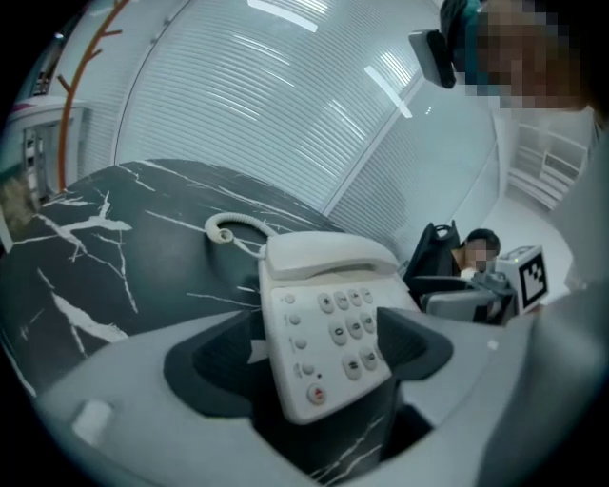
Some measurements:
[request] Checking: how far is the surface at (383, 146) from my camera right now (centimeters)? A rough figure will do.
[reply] 60
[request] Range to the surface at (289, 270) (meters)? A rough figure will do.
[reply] 0.11
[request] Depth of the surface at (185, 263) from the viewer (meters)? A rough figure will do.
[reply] 0.13
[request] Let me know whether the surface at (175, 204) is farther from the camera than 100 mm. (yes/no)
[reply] Yes.
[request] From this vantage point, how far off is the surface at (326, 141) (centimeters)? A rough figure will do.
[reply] 58
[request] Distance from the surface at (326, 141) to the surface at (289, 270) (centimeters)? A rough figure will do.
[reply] 69
